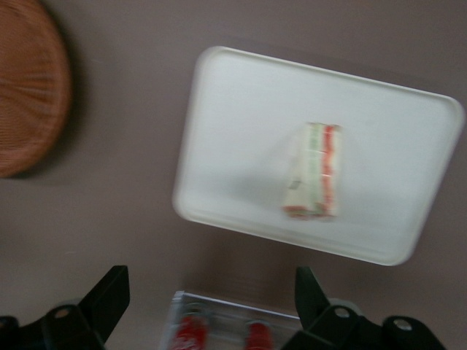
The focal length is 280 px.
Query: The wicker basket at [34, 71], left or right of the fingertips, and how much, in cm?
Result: Left 28.9 centimeters
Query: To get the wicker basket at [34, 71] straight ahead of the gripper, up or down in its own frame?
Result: Up
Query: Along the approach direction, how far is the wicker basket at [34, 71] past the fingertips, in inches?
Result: 11.6 inches
